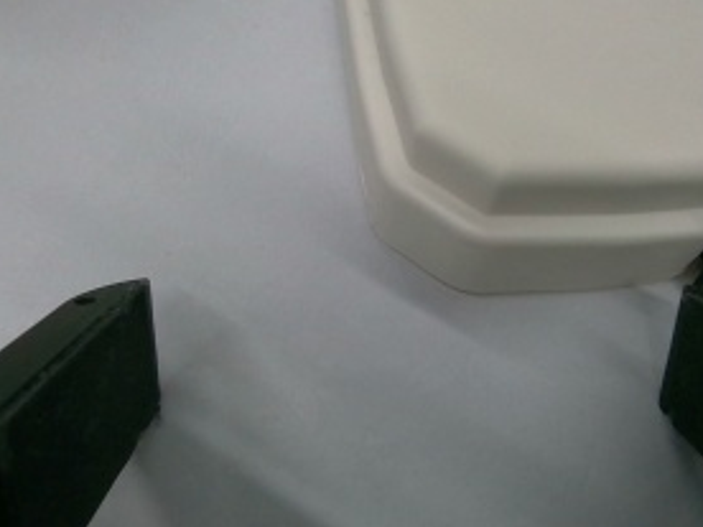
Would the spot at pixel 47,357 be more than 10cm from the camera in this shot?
No.

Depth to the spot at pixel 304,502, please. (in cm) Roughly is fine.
Approximately 9cm.

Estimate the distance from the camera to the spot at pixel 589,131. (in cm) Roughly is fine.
Approximately 9cm.

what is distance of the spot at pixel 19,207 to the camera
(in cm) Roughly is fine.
Approximately 12cm.

